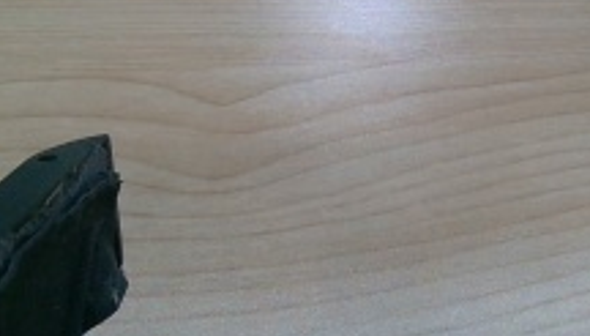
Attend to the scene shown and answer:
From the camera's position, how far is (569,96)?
173mm

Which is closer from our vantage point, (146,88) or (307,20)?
(146,88)

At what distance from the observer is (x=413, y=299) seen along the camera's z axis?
129mm

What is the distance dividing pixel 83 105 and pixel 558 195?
4.95 inches

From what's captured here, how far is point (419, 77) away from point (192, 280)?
9.0cm

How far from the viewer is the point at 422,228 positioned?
14.0 cm

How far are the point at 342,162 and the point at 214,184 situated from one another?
0.108 feet

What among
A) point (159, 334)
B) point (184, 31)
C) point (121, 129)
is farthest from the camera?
point (184, 31)

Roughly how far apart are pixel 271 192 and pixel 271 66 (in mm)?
45

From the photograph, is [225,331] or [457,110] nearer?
[225,331]

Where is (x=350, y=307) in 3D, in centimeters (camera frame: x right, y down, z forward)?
(1.2, 3.0, 12.6)

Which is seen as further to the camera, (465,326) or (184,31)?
(184,31)

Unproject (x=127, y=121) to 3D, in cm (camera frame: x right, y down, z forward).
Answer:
(-4.4, -1.2, 15.5)

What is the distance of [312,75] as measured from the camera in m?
0.171

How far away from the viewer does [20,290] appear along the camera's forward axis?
68 mm

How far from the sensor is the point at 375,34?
18.5cm

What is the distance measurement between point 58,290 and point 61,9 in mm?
130

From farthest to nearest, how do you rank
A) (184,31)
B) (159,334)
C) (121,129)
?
(184,31) > (121,129) > (159,334)

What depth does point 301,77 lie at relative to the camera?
0.558 ft

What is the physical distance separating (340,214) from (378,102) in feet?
0.132

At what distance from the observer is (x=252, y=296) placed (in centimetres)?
12.7

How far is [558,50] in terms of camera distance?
18.7cm

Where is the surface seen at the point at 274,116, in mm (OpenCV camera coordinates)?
(-5, -14, 160)
